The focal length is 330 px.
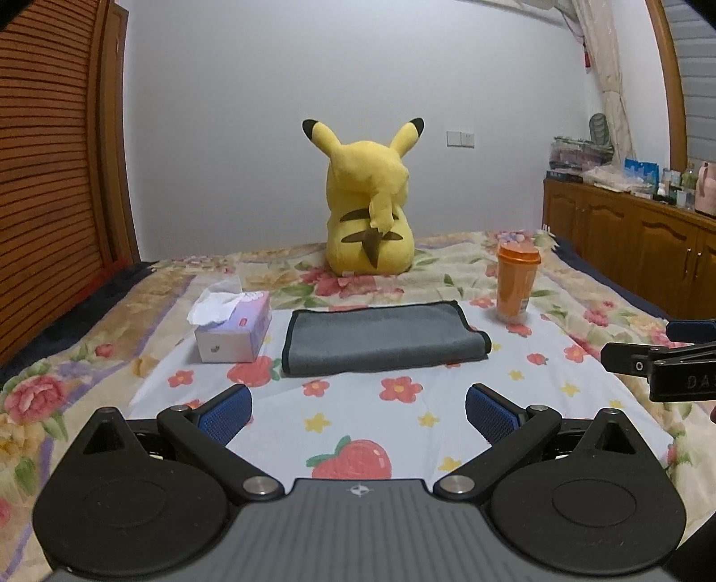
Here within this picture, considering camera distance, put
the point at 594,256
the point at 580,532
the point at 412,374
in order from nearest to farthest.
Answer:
the point at 580,532
the point at 412,374
the point at 594,256

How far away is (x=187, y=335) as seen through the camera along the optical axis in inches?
21.84

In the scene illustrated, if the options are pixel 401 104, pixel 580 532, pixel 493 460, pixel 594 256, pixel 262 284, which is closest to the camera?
pixel 580 532

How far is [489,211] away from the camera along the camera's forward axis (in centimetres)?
183.4

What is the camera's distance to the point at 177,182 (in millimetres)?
1575

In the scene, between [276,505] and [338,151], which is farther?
[338,151]

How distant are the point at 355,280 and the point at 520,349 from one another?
0.44 meters

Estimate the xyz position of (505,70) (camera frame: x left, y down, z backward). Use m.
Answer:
(-0.852, -1.422, -1.459)

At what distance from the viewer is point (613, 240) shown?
1.25m

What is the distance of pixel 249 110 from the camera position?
4.817 feet

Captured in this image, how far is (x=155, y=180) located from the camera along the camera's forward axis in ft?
5.07

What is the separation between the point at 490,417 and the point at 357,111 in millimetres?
1798

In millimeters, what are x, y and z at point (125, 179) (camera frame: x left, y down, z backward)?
(1370, -757, -1454)

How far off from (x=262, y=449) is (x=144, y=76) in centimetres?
211.5

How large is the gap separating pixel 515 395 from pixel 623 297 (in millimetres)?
602

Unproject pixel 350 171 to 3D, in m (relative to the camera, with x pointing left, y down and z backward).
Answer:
(0.027, -0.328, -0.738)

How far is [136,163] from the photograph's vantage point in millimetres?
1478

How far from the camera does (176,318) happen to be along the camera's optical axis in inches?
24.64

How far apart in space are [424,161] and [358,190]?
1114mm

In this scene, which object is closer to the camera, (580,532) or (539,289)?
(580,532)

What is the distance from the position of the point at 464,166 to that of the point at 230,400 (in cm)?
191.4

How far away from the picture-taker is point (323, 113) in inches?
60.17

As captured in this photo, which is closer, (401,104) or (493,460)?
(493,460)
